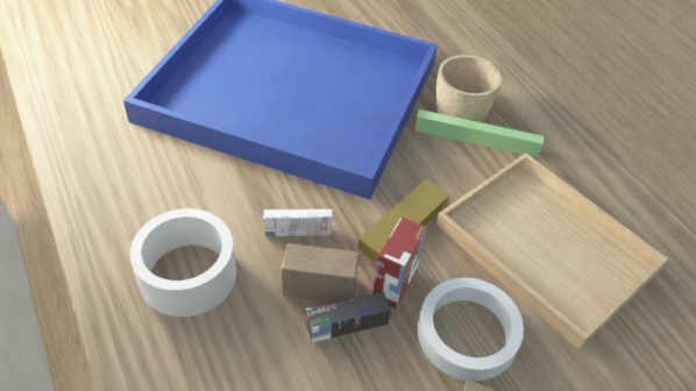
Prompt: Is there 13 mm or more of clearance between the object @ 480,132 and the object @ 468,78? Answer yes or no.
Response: no

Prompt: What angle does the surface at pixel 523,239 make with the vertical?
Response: about 90°

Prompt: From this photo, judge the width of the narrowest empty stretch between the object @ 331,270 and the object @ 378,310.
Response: about 9 mm

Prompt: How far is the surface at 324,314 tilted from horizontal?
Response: about 0°

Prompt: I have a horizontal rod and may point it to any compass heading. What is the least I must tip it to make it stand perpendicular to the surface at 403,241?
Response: about 90°

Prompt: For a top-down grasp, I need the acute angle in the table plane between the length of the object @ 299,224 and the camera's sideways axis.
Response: about 3°

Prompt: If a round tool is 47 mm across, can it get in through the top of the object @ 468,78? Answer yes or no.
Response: yes

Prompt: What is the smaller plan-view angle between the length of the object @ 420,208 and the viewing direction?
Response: about 38°

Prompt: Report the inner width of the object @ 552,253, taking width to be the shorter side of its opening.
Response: about 140 mm

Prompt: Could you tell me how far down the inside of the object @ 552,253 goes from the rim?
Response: about 15 mm

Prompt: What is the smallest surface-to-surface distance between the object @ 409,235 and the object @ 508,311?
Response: about 23 mm

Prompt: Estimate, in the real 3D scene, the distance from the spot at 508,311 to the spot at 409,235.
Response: about 123 mm

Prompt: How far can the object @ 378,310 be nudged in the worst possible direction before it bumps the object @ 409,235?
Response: about 4 mm

